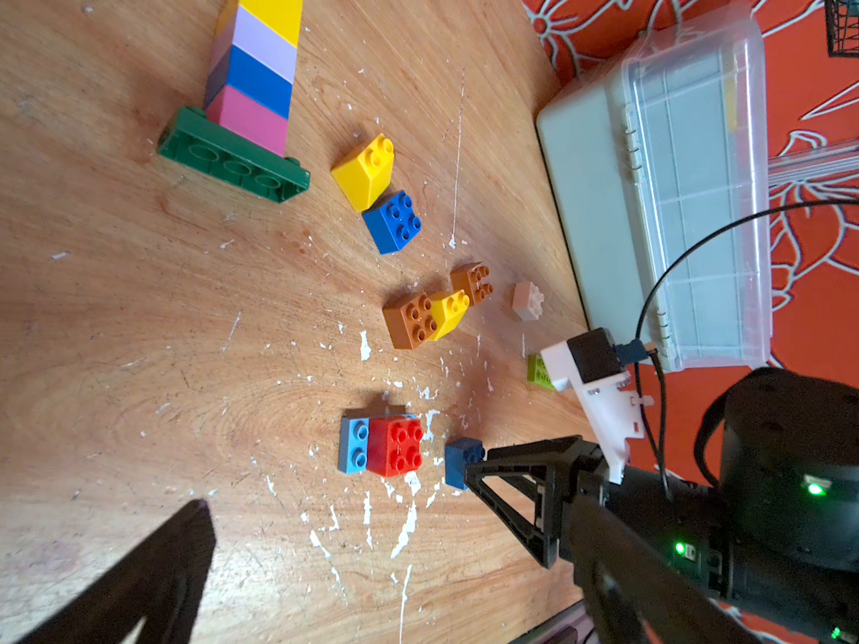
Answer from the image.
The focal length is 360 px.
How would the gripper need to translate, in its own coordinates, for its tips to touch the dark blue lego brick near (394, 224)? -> 6mm right, 24mm up and 192mm forward, relative to the hand.
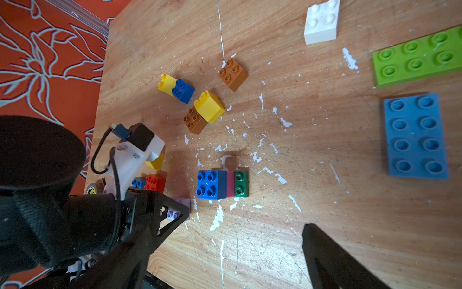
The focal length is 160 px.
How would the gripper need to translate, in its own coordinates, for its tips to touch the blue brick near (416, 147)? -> 155mm right, 24mm up and 54mm forward, relative to the hand.
